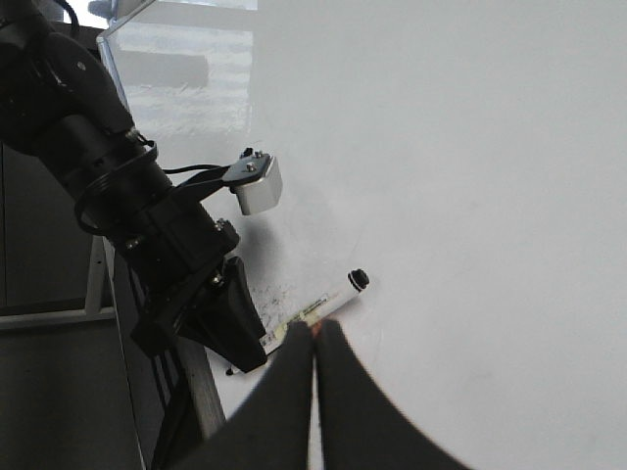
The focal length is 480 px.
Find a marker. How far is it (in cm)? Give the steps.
Pixel: (347, 291)
Edges: (264, 350), (366, 275)
Size in pixels = sqrt((366 - 264)^2 + (350 - 275)^2) = 127 px
True size ≈ 9.6 cm
Depth = focal length * true size / size in pixels = 480 * 9.6 / 127 = 36.3 cm
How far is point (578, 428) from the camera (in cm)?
26.3
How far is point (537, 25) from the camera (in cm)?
41.3
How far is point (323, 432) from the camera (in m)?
0.08
